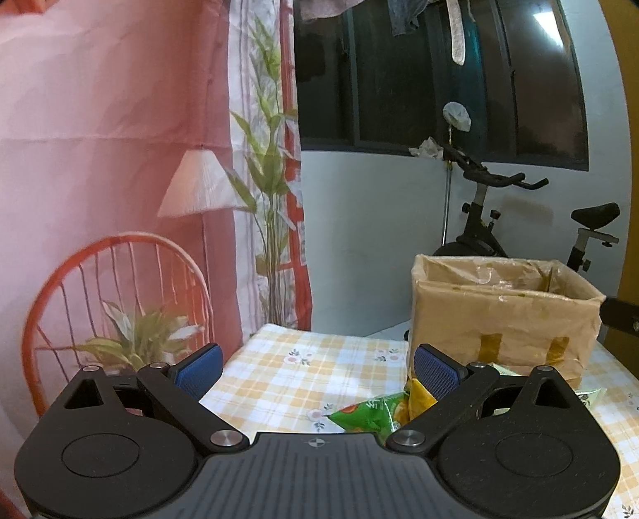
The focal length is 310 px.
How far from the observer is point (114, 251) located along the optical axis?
1.186ft

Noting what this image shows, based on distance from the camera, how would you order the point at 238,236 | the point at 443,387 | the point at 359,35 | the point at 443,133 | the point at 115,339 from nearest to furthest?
the point at 443,387 < the point at 115,339 < the point at 238,236 < the point at 359,35 < the point at 443,133

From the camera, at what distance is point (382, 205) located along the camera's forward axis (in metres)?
1.530

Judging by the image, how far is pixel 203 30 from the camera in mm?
462

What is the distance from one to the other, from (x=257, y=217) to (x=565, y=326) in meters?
0.671

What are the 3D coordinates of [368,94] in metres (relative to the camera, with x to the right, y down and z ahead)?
(0.270, -0.921, 1.537)

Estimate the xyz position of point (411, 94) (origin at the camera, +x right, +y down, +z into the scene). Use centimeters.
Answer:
(57.5, -103.6, 167.8)

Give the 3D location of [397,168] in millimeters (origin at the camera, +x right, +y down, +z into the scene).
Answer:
(412, -481, 1554)

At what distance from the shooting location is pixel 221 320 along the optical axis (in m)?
0.624

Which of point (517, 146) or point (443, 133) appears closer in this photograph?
point (517, 146)

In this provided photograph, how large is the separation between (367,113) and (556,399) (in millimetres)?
1715

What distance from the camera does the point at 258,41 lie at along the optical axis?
65.4cm

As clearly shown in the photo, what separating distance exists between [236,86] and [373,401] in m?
0.664

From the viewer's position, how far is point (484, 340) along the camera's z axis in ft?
1.159

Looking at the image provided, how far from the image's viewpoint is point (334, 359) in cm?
59.7

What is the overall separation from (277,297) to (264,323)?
8.6 centimetres

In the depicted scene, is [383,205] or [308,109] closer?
[308,109]

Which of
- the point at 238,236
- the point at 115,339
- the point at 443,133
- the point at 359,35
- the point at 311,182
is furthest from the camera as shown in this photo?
the point at 443,133

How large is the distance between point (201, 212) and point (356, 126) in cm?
119.8

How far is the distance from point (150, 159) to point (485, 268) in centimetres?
59.7

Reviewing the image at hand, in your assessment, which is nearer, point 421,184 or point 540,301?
point 540,301

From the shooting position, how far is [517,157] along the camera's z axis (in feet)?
4.666

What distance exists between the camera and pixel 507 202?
143.1cm
